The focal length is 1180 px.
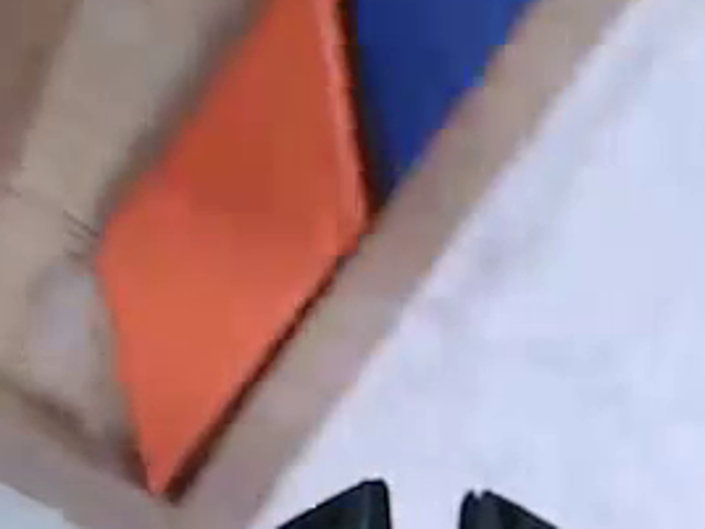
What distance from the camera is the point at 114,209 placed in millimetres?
158

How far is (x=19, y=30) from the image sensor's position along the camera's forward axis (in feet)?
0.50

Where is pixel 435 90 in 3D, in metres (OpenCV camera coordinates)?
(0.010, -0.021, 0.143)

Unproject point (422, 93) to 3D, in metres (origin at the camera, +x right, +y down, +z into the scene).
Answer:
(0.008, -0.020, 0.143)

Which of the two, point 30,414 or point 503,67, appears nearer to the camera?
point 503,67

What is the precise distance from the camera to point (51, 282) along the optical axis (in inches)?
6.35

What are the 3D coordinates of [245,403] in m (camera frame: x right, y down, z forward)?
(-0.014, 0.018, 0.158)

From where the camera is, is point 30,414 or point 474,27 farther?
point 30,414

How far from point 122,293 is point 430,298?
0.04 m

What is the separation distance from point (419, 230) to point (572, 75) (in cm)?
2.7

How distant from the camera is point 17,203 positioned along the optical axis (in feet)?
0.52

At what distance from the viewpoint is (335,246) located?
0.15m

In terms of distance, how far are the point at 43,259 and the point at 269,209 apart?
3.3 centimetres

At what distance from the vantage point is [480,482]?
16.5 centimetres

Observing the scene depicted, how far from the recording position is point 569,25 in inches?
5.51

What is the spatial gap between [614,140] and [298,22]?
0.138ft

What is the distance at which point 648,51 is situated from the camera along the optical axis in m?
0.15

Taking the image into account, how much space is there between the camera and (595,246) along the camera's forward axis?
154 millimetres

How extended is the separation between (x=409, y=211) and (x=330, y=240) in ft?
0.03
